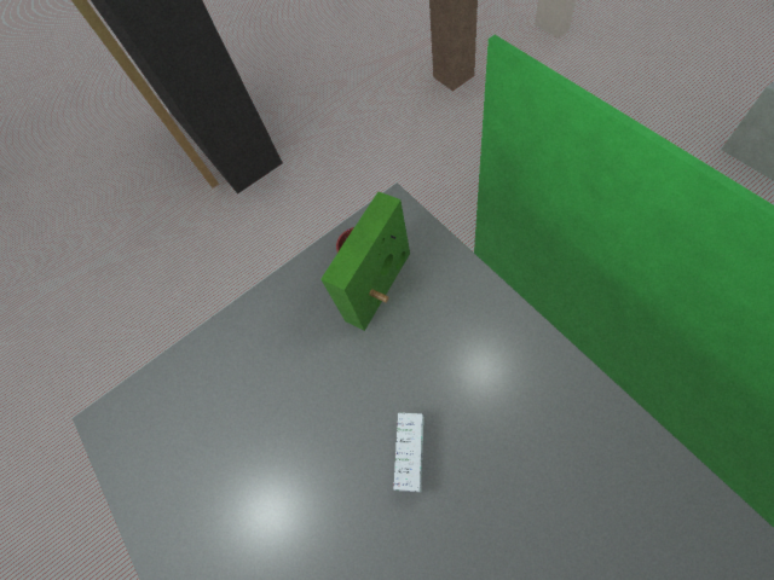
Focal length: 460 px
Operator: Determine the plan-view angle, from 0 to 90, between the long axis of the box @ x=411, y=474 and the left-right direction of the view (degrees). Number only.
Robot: 86
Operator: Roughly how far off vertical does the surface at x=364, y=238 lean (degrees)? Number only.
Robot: 90
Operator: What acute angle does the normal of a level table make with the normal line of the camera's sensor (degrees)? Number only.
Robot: 27
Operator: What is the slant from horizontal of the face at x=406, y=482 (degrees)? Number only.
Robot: 0
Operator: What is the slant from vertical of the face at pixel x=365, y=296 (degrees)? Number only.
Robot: 1
